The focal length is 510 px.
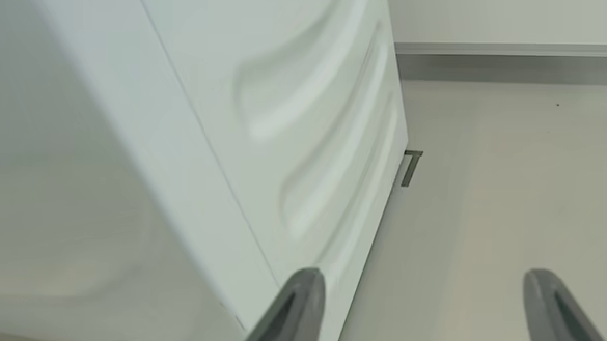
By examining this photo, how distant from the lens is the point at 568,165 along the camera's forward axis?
66.1 cm

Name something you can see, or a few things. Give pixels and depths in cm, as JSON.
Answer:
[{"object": "white washing machine", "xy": [154, 73], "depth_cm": 28.8}]

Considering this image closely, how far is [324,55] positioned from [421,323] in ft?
0.922

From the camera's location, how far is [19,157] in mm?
299

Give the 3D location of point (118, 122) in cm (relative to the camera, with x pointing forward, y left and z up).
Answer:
(26.6, 8.5, 2.0)

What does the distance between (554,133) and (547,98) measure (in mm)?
91

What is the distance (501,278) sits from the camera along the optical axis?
53.8cm

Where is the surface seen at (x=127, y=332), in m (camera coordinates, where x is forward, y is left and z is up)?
(0.405, 0.136, -0.124)

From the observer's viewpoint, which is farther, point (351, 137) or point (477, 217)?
point (477, 217)

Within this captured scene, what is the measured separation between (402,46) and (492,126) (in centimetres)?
20.6

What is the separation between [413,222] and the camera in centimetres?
64.7

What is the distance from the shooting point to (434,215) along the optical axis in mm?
647

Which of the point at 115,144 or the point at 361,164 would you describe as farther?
the point at 361,164

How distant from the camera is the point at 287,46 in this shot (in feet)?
1.396

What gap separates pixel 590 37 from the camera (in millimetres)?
732

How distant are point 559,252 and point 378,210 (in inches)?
8.79

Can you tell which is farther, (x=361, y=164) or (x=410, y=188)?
(x=410, y=188)

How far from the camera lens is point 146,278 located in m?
0.343
